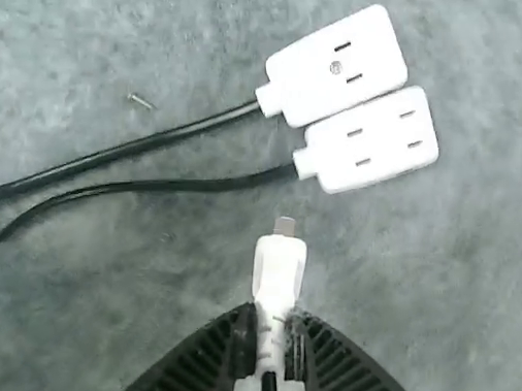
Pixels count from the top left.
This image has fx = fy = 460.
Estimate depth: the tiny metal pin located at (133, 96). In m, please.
around 0.188 metres

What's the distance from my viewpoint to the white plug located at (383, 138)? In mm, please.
around 184 millimetres

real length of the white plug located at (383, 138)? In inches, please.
around 2.2 inches

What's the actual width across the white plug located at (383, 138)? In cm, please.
around 3.0 centimetres

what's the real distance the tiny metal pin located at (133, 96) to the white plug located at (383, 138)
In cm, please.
around 10.1 centimetres

